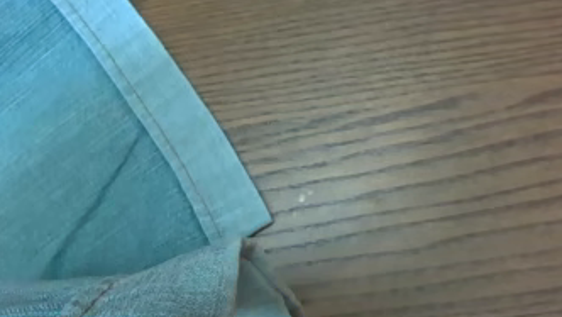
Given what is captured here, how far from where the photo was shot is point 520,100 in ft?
0.931

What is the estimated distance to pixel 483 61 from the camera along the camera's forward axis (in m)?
0.289

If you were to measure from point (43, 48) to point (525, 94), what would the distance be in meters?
0.259

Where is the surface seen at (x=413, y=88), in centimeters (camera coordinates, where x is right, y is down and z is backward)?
(6.6, -3.5, -28.9)

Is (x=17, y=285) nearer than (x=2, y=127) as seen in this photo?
Yes

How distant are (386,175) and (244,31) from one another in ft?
0.356

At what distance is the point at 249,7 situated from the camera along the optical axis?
30.6 centimetres

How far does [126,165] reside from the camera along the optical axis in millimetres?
293

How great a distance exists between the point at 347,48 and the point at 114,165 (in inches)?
5.49

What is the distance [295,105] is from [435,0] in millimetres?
90

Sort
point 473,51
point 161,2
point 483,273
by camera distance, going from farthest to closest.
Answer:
point 161,2
point 473,51
point 483,273

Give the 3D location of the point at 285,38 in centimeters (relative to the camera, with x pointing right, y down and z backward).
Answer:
(0.1, -6.4, -30.0)

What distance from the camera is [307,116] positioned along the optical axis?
29.1cm

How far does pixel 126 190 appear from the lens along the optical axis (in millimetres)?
290

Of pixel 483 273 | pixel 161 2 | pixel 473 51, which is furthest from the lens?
pixel 161 2

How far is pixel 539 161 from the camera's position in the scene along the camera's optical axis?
27.7 cm

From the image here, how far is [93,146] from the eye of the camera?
0.295m

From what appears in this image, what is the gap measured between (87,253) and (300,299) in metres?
0.116

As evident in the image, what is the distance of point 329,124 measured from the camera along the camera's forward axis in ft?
0.948

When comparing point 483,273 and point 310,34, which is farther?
point 310,34

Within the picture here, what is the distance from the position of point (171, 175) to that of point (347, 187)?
0.302 feet

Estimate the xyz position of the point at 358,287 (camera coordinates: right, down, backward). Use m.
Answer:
(0.037, 0.063, -0.271)

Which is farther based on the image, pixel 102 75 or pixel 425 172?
pixel 102 75
